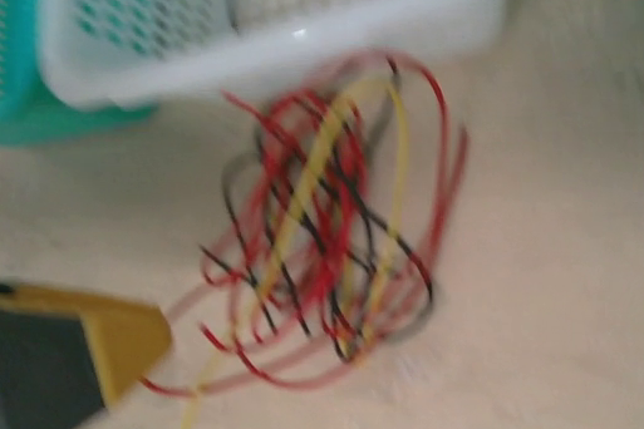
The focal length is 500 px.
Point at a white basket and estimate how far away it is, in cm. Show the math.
Pixel: (126, 48)
Endpoints: (40, 50), (475, 50)
Span in the image = 475 - 40 = 435 px
True span ~ 23.3 cm
Depth = focal length * true span / span in the image = 500 * 23.3 / 435 = 26.8 cm
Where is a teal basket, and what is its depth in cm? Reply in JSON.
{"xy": [20, 113], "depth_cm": 29.1}
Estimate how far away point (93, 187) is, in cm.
41.3
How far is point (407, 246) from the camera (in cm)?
27.7
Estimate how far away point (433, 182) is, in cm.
27.3
